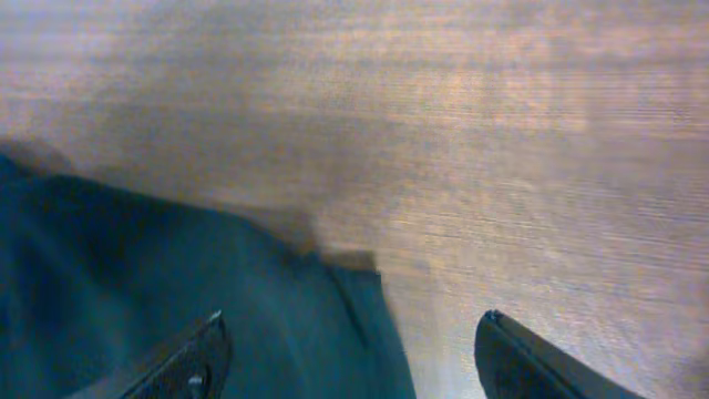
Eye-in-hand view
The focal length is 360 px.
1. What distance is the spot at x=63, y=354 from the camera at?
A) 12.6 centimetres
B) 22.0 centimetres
B
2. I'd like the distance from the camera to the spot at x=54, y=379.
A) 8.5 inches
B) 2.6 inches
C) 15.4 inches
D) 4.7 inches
A
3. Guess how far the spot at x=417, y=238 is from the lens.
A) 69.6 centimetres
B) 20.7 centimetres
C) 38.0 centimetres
B
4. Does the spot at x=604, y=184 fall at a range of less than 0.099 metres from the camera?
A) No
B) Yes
A
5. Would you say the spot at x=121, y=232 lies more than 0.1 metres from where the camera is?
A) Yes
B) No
A
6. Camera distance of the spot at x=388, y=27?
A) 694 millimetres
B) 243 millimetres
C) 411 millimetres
B
